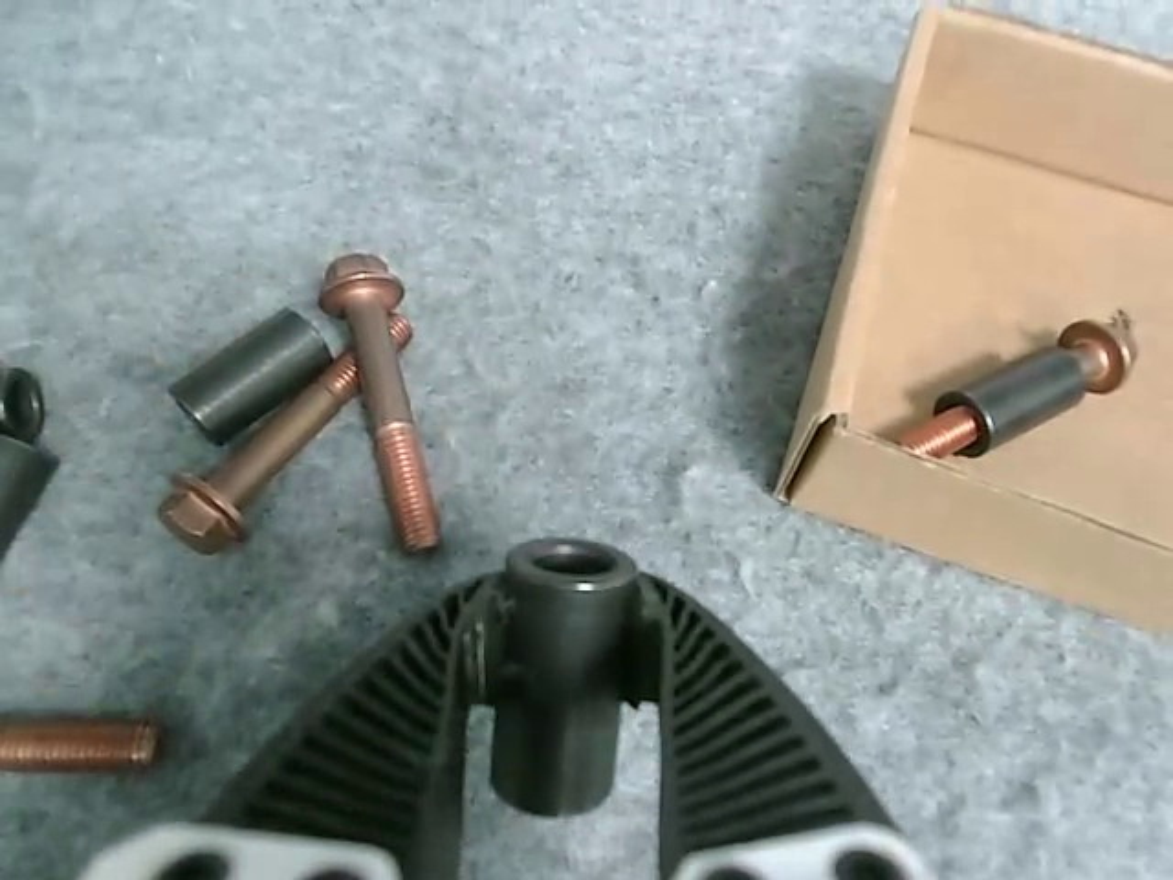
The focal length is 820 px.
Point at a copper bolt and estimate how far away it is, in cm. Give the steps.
Pixel: (360, 288)
Endpoints: (347, 255), (439, 531)
Size in the image = √((439 − 347)² + (531 − 255)²) = 291 px
Real size ≈ 7.1 cm
Depth = focal length × real size ÷ size in the image = 820 × 7.1 ÷ 291 = 20.0 cm
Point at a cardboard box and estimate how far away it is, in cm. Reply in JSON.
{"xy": [1016, 209], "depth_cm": 25.5}
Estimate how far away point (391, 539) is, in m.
0.19
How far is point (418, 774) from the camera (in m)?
0.09
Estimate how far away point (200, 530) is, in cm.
17.1
